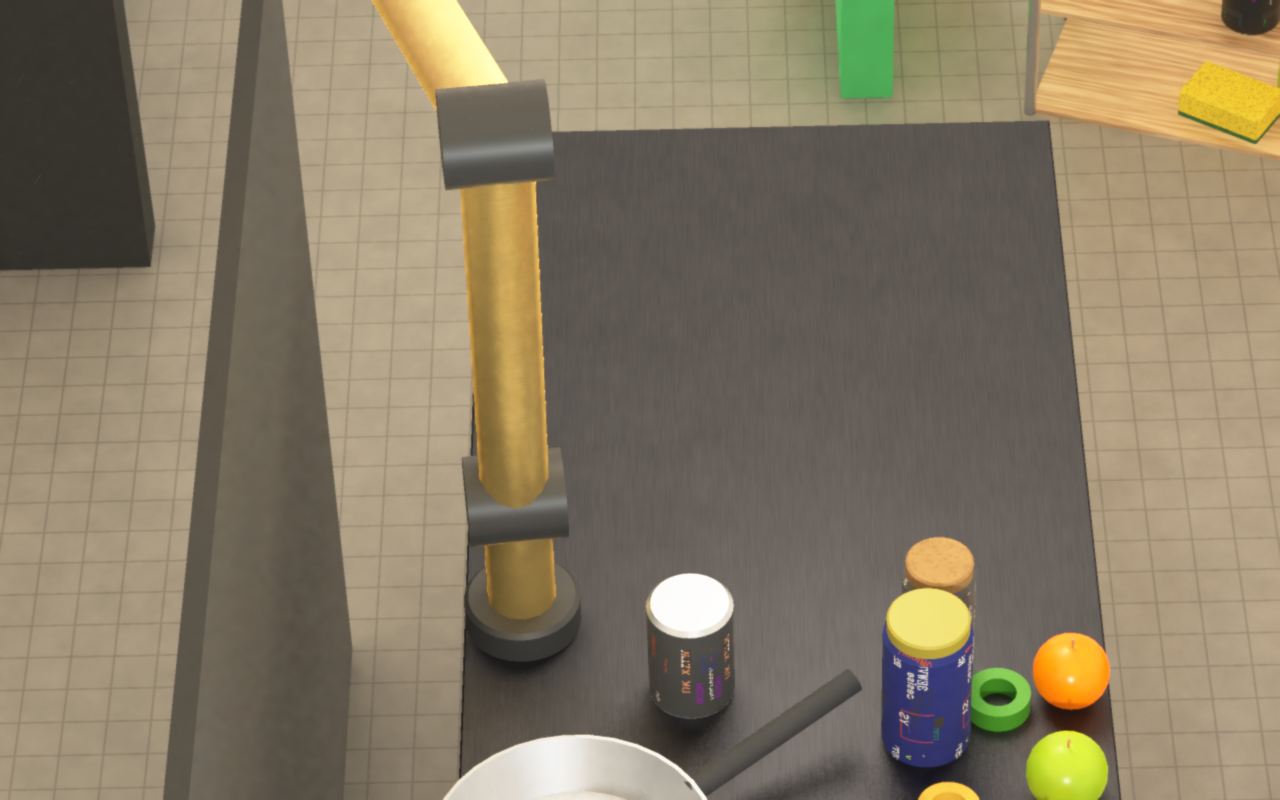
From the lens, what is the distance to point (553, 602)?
3828 mm

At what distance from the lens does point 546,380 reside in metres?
4.08

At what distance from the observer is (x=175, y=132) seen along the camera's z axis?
5510mm

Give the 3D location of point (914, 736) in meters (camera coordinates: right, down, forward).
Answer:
(0.231, 0.283, 3.695)

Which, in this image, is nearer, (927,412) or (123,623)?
(927,412)

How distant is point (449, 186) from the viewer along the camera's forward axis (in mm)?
3361

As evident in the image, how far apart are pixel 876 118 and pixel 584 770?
193.4 cm

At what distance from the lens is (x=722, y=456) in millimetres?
4001

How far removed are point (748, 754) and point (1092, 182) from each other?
186.9 cm

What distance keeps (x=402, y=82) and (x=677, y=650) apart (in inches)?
78.11

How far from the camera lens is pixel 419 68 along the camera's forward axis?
3.49 meters

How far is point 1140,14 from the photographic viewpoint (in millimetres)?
5361

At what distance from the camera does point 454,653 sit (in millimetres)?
4862

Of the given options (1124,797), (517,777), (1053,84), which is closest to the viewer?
(517,777)

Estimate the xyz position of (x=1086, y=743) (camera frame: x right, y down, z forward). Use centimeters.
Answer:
(37.2, 28.6, 366.2)

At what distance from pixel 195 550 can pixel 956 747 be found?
0.67m

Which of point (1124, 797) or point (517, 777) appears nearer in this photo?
point (517, 777)

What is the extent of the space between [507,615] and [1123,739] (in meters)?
1.14

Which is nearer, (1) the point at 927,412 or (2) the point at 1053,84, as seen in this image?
(1) the point at 927,412

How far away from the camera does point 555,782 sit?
3710mm

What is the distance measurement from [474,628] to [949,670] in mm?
440

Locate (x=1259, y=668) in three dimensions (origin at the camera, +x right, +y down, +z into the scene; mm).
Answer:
(678, 294, 4813)

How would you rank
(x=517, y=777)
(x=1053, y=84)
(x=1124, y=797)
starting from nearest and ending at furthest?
(x=517, y=777)
(x=1124, y=797)
(x=1053, y=84)
